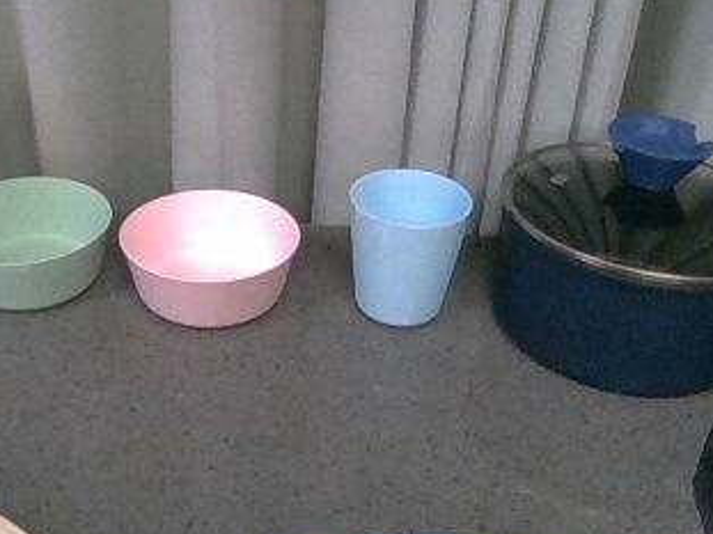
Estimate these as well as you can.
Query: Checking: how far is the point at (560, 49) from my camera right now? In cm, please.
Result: Approx. 60.9cm
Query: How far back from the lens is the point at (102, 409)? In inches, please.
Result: Approx. 19.6in
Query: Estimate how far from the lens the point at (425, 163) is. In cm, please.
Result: Approx. 66.0cm
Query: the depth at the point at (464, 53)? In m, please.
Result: Approx. 0.613m
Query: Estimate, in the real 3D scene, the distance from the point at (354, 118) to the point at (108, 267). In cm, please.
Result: Approx. 19.8cm
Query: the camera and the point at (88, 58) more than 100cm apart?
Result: No
